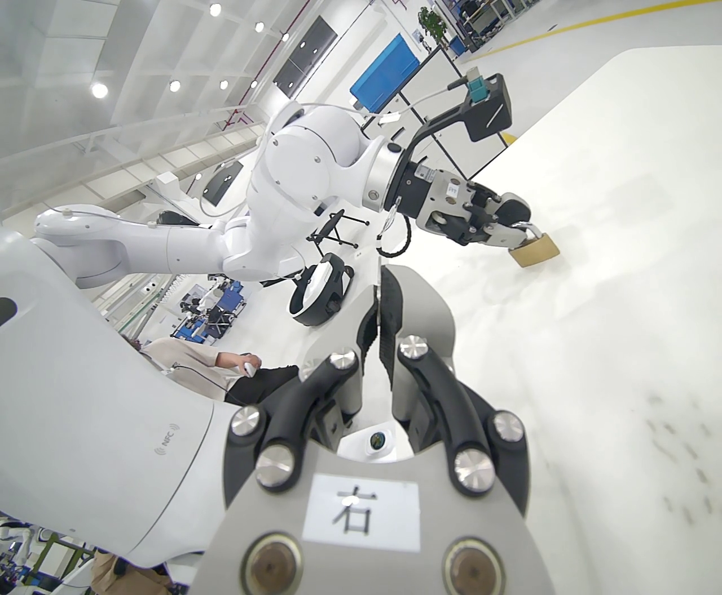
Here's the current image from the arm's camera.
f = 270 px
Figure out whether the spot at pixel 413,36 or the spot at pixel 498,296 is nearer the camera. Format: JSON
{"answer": "spot at pixel 498,296"}
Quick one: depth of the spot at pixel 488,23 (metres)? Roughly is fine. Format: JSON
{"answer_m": 4.4}
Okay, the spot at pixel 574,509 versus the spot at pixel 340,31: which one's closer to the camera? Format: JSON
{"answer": "spot at pixel 574,509"}
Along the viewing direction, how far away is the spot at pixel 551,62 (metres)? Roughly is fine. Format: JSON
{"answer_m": 2.5}
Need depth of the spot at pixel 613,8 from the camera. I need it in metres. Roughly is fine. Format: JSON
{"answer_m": 2.2}
